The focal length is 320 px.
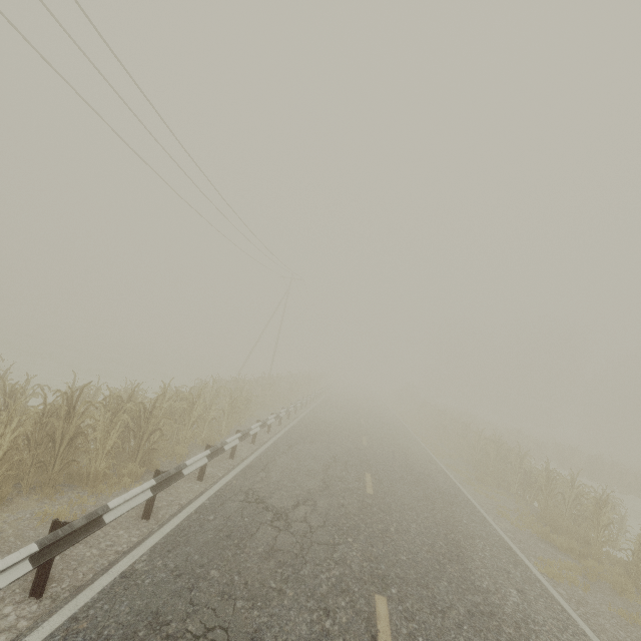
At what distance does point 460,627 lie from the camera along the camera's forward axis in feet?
15.1

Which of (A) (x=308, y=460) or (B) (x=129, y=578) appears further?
(A) (x=308, y=460)

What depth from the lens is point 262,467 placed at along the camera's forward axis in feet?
30.2

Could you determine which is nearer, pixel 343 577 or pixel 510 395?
pixel 343 577

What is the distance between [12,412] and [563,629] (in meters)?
9.83

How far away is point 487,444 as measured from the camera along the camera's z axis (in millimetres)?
15445

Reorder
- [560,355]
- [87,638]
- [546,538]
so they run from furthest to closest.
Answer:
[560,355] → [546,538] → [87,638]

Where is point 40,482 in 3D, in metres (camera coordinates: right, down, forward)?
(-5.47, 3.16, 6.26)

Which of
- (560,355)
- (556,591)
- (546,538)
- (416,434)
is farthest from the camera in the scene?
(560,355)

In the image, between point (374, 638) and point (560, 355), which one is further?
point (560, 355)

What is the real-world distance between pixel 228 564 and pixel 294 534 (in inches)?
59.7

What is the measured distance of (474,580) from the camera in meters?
5.93

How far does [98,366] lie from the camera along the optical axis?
2488cm

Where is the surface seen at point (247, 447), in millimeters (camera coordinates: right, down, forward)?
(-2547, 4444, 11242)

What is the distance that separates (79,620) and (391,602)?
400 centimetres

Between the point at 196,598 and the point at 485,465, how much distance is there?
14.6 meters

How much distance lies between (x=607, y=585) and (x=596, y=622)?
2.32m

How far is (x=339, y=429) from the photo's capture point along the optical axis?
16.9m

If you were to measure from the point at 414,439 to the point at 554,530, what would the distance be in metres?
9.82

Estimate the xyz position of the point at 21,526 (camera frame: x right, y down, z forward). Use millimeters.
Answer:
(-4624, 3183, 4957)

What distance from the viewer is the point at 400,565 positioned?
5.79 m

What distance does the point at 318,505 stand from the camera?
7449 mm
